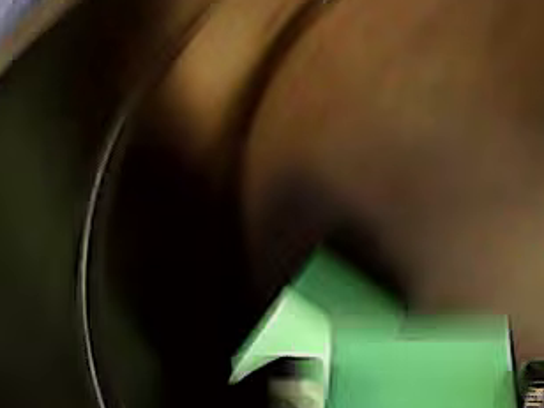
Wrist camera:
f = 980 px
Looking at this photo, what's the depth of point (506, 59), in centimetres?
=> Looking through the camera, point (506, 59) is about 17 centimetres away.
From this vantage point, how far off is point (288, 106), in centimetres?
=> Looking through the camera, point (288, 106) is about 18 centimetres away.
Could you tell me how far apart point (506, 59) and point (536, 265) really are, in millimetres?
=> In the real scene, point (506, 59) and point (536, 265) are separated by 40 millimetres, point to point.
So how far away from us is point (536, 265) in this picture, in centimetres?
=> The camera sees point (536, 265) at a depth of 18 centimetres.
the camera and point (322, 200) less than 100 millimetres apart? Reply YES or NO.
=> NO
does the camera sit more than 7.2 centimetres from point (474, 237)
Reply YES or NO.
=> YES
